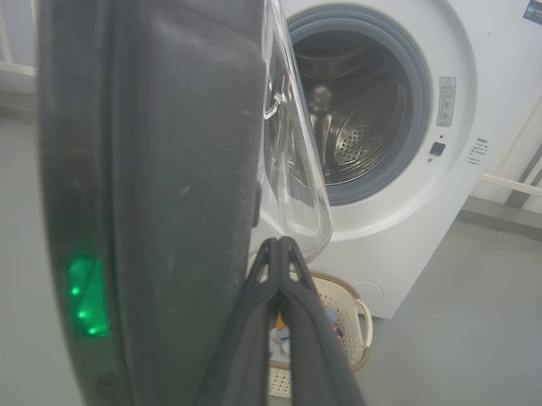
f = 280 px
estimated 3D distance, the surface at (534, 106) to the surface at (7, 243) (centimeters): 177
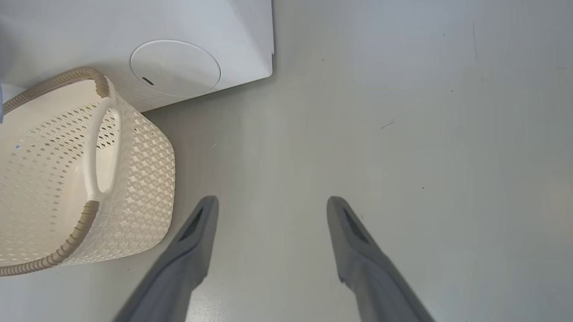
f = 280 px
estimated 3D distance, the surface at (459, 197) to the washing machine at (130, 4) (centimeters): 36
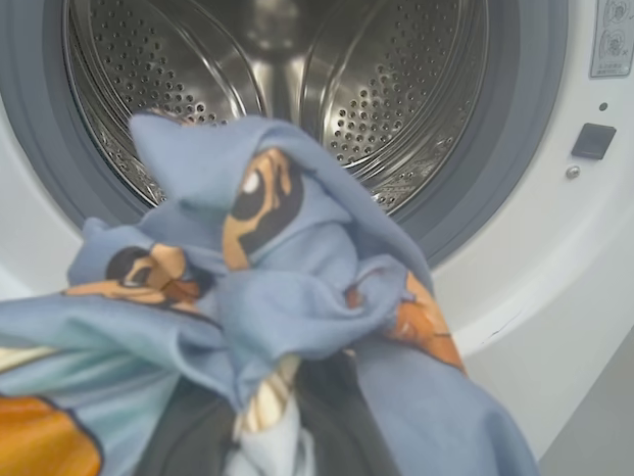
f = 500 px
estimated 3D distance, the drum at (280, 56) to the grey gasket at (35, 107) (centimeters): 37
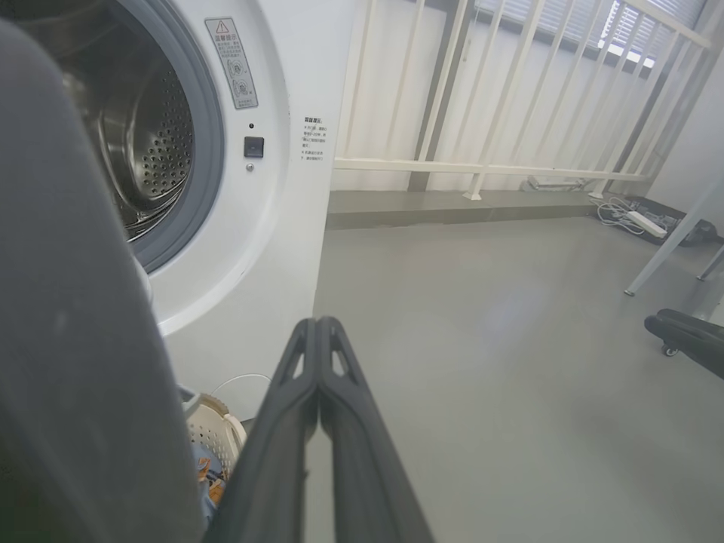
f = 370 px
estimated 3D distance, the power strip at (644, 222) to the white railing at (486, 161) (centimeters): 83
